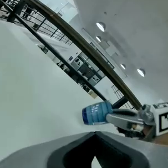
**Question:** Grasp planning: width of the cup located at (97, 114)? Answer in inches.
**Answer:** around 2.7 in

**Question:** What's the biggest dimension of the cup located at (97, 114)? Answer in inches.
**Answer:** around 4.1 in

